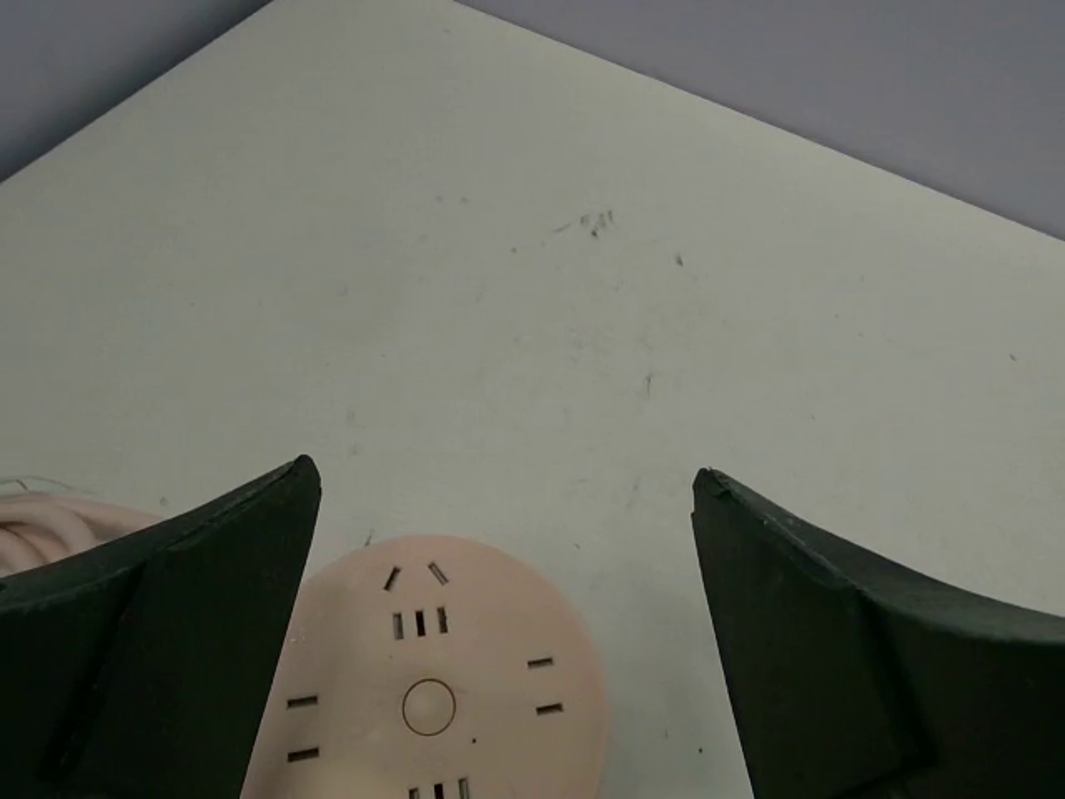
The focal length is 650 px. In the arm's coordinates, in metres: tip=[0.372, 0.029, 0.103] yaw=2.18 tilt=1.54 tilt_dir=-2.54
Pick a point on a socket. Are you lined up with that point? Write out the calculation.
Socket: at (425, 674)
Going straight down, the gripper lands at: (466, 583)
Gap right in the picture ≈ -0.010 m
Gap up in the picture ≈ -0.026 m
Picture right, in the arm's axes = (cos(yaw), sin(yaw)) = (cos(2.18), sin(2.18)) = (-0.572, 0.820)
Picture up, in the arm's axes = (-sin(yaw), cos(yaw)) = (-0.820, -0.572)
Move = gap right × picture right + gap up × picture up = -0.010 × (-0.572, 0.820) + (-0.026) × (-0.820, -0.572) = (0.027, 0.007) m
Target = tip + move = (0.372, 0.029) + (0.027, 0.007) = (0.399, 0.036) m
Distance to move = √(0.027² + 0.007²) = 0.028 m
Lined up (within 0.02 m)? 0.028 ≥ 0.02, so no
